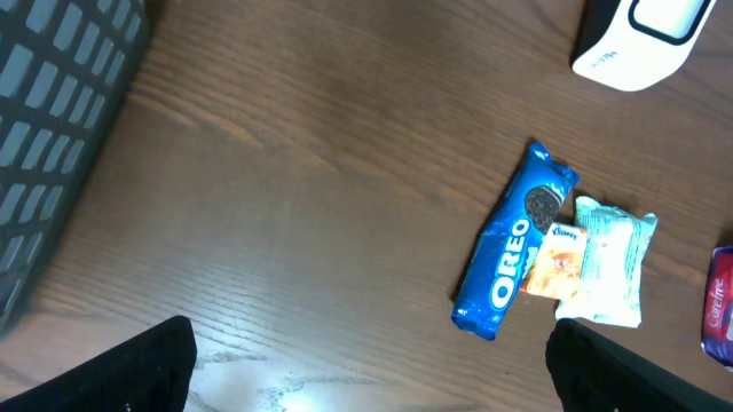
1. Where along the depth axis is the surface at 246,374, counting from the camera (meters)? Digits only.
0.338
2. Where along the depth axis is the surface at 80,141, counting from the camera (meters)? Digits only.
0.270
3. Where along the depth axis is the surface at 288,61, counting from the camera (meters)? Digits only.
0.351
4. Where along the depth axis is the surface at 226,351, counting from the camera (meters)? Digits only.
0.336
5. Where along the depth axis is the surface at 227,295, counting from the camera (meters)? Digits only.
0.337
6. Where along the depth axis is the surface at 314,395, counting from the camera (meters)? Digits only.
0.348
